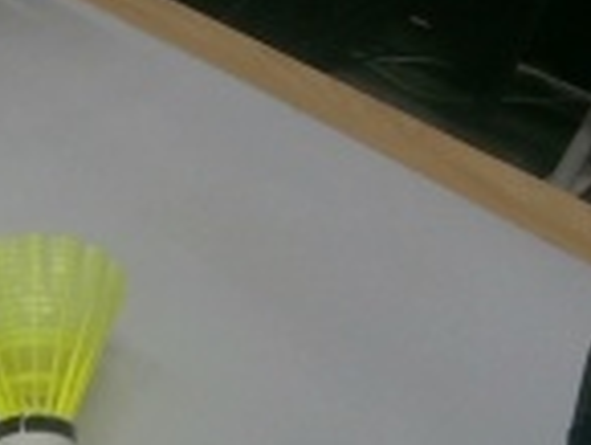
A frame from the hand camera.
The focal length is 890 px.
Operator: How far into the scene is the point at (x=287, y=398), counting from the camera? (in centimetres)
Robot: Depth: 34.1cm.
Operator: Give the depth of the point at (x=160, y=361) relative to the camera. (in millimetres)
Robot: Estimated at 337mm.
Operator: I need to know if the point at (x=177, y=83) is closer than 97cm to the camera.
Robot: yes
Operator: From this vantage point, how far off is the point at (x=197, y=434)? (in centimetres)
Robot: Close to 31.3cm.
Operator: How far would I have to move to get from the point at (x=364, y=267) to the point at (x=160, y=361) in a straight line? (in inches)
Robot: Best guess: 4.9in.
